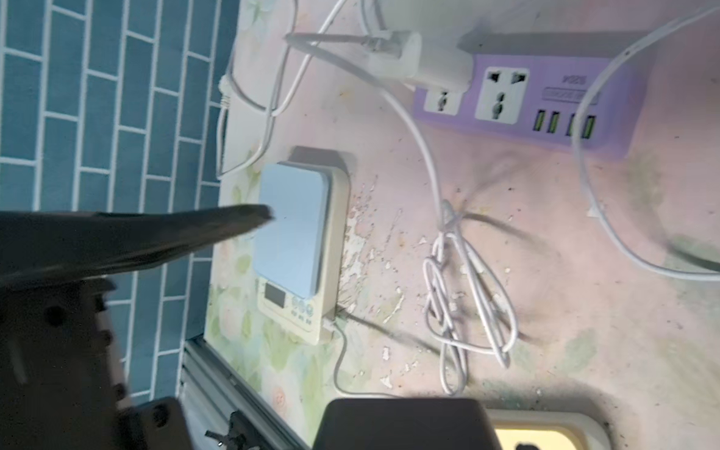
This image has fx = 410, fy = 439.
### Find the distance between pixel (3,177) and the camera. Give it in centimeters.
around 56.5 cm

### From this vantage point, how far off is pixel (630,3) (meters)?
around 0.241 m

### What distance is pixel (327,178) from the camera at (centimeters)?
around 42.8 cm

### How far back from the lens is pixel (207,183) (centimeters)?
around 73.6 cm

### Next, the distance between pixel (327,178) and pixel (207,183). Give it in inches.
around 15.1 in

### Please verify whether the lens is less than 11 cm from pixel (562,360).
no

